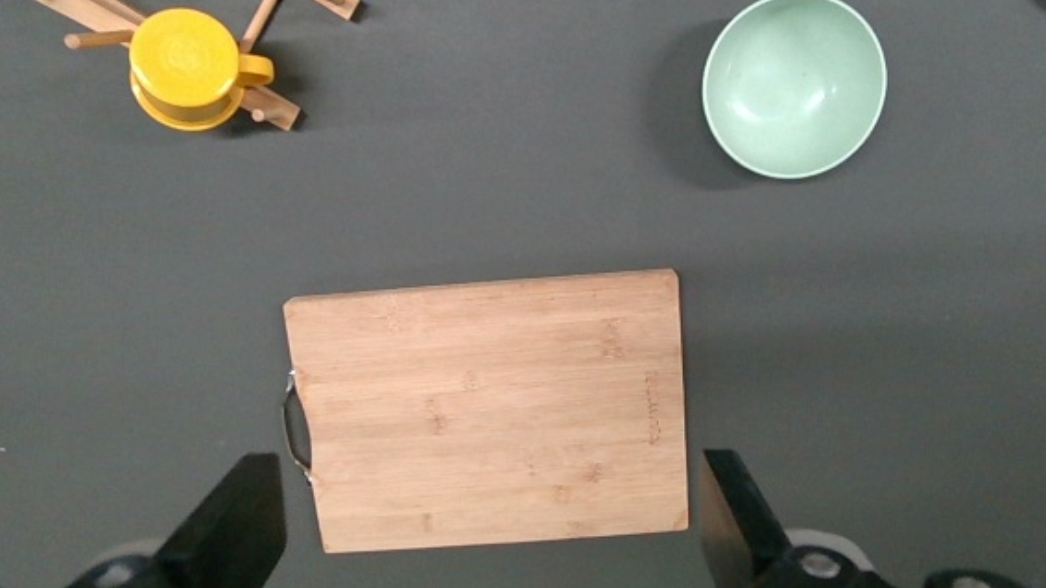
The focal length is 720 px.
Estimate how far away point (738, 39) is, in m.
0.545
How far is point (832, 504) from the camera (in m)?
0.644
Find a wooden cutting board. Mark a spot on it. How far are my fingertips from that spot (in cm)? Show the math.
Where the fingertips would meet: pixel (493, 497), depth ≈ 16.4 cm
Wooden cutting board: pixel (506, 411), depth ≈ 61.6 cm
Ahead = object depth − fingertip depth = 61.6 − 16.4 = 45.2 cm
Right of the fingertips ≈ -1.7 cm
Down from the fingertips ≈ 9.7 cm
Total distance = √(ahead² + right² + down²) = √(45.2² + (-1.7)² + 9.7²) = 46.3 cm
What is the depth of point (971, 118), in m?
0.577
